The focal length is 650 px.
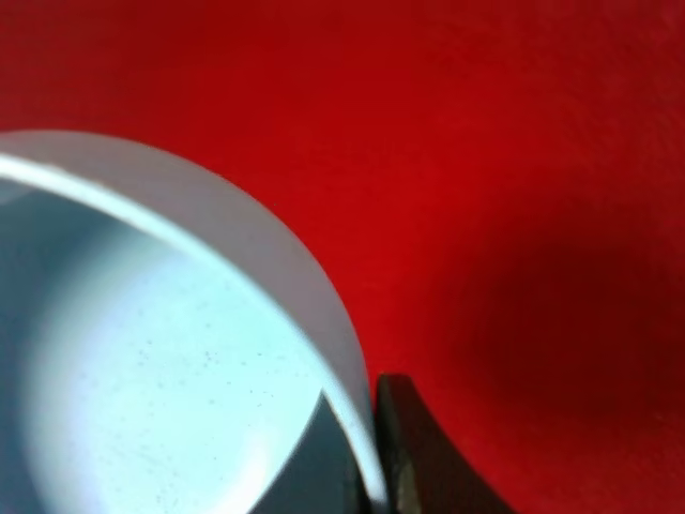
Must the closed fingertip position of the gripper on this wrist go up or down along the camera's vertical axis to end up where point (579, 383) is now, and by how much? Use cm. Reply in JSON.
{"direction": "down", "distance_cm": 3.4}

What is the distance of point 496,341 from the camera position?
335 mm

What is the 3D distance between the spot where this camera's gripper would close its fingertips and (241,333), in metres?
0.032

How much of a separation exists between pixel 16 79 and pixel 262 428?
276 millimetres

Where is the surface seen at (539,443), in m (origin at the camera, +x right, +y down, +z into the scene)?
(0.100, 0.096, 0.339)

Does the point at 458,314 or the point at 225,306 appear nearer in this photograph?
the point at 225,306

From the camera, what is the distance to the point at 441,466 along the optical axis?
0.284 feet

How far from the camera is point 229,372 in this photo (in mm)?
140

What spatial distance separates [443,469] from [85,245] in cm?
8.6

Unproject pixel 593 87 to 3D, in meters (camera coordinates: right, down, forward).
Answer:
(0.121, -0.083, 0.320)

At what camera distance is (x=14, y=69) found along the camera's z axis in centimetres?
33.5

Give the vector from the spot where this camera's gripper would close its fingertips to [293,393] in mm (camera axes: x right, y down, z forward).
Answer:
(-13, -1, 18)

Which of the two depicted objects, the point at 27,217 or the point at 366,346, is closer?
the point at 27,217

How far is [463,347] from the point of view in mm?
336

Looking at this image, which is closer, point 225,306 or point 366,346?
point 225,306

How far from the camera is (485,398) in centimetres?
33.8

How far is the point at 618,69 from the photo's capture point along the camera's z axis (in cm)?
31.8

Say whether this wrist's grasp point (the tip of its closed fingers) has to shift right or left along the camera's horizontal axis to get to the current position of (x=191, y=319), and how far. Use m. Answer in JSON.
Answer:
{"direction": "left", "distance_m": 0.035}

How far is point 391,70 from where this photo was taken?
0.325 meters

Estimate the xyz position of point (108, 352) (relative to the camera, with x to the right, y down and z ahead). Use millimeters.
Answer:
(-51, 21, 141)

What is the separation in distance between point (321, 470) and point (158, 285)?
2.57 inches

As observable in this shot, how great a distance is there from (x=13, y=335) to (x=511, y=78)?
10.18 inches

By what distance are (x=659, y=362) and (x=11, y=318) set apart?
0.987ft

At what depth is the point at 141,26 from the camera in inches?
12.97

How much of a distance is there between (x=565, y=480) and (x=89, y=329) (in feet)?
0.916
